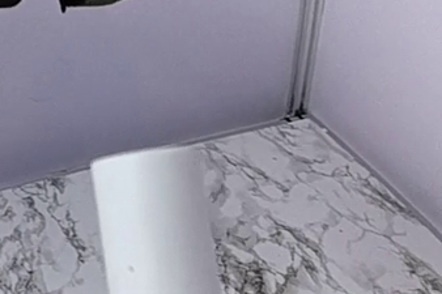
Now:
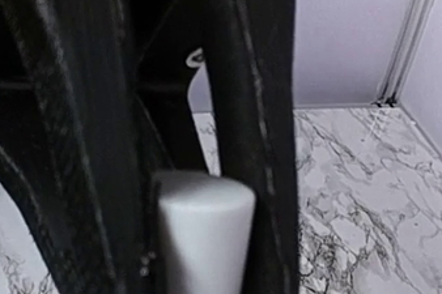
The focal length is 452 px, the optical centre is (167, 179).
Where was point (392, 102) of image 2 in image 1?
[301, 114]
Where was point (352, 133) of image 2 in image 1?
[263, 154]
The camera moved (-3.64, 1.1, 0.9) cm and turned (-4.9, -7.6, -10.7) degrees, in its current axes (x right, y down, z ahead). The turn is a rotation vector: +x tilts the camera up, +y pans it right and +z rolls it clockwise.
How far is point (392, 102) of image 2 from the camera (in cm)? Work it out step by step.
Match in image 1: (301, 114)
Lens distortion: too large to triangulate
Depth by eye ≈ 80.6 cm
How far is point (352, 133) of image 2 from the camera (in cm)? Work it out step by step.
Match in image 1: (263, 154)
Lens distortion: too large to triangulate
Depth by eye ≈ 69.2 cm
